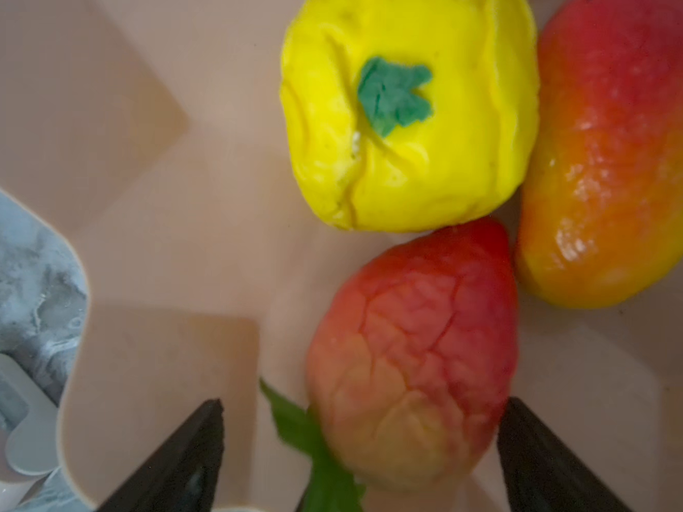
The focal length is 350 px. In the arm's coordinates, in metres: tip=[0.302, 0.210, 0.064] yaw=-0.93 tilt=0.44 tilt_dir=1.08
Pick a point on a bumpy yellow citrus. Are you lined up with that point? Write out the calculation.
Bumpy yellow citrus: at (406, 91)
Going straight down, the gripper lands at: (358, 416)
Gap right in the picture ≈ 0.014 m
Gap up in the picture ≈ 0.074 m
Picture right, in the arm's axes = (cos(yaw), sin(yaw)) = (cos(-0.93), sin(-0.93)) = (0.598, -0.802)
Picture up, in the arm's axes = (-sin(yaw), cos(yaw)) = (0.802, 0.598)
Move = gap right · picture right + gap up · picture up = 0.014 · (0.598, -0.802) + 0.074 · (0.802, 0.598) = (0.068, 0.033) m
Target = tip + move = (0.302, 0.210) + (0.068, 0.033) = (0.370, 0.243) m
Distance to move = √(0.068² + 0.033²) = 0.076 m
Lined up (within 0.02 m)? 0.076 ≥ 0.02, so no
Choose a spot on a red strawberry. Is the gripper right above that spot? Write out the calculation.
Red strawberry: at (416, 358)
Going straight down, the gripper lands at: (358, 416)
Gap right in the picture ≈ 0.016 m
Gap up in the picture ≈ 0.023 m
Picture right, in the arm's axes = (cos(yaw), sin(yaw)) = (cos(-0.93), sin(-0.93)) = (0.598, -0.802)
Picture up, in the arm's axes = (-sin(yaw), cos(yaw)) = (0.802, 0.598)
Move = gap right · picture right + gap up · picture up = 0.016 · (0.598, -0.802) + 0.023 · (0.802, 0.598) = (0.028, 0.001) m
Target = tip + move = (0.302, 0.210) + (0.028, 0.001) = (0.330, 0.211) m
Distance to move = √(0.028² + 0.001²) = 0.028 m
Lined up (within 0.02 m)? 0.028 ≥ 0.02, so no
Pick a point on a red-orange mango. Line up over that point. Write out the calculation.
Red-orange mango: at (624, 127)
Going straight down, the gripper lands at: (358, 416)
Gap right in the picture ≈ 0.059 m
Gap up in the picture ≈ 0.069 m
Picture right, in the arm's axes = (cos(yaw), sin(yaw)) = (cos(-0.93), sin(-0.93)) = (0.598, -0.802)
Picture up, in the arm's axes = (-sin(yaw), cos(yaw)) = (0.802, 0.598)
Move = gap right · picture right + gap up · picture up = 0.059 · (0.598, -0.802) + 0.069 · (0.802, 0.598) = (0.091, -0.006) m
Target = tip + move = (0.302, 0.210) + (0.091, -0.006) = (0.393, 0.204) m
Distance to move = √(0.091² + (-0.006)²) = 0.091 m
Lined up before moving (within 0.02 m)? 0.091 ≥ 0.02, so no
